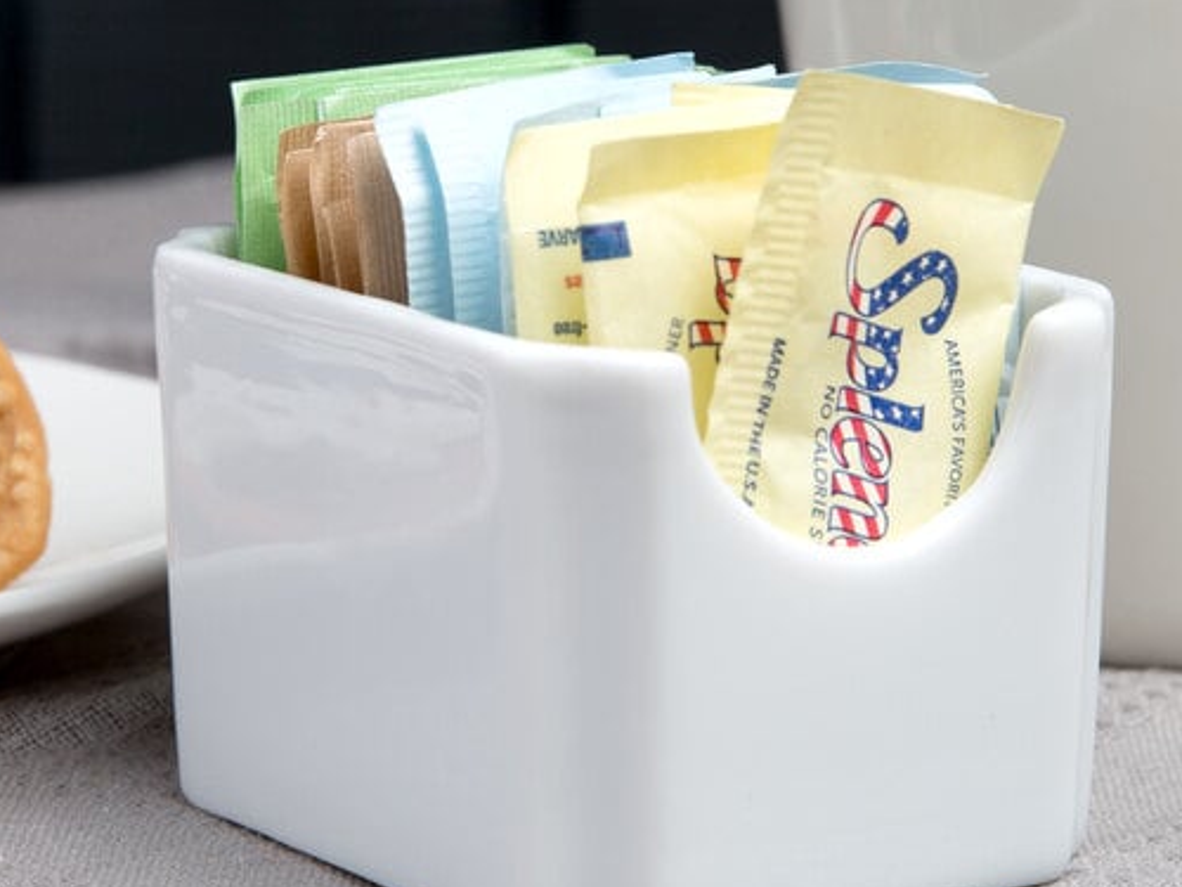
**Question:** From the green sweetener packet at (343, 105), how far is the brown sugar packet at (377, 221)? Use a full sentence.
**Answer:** The distance from the green sweetener packet at (343, 105) to the brown sugar packet at (377, 221) is 25 millimetres.

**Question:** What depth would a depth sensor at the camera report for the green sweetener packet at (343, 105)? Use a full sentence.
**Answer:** Along the camera's viewing axis, the green sweetener packet at (343, 105) is 511 millimetres out.

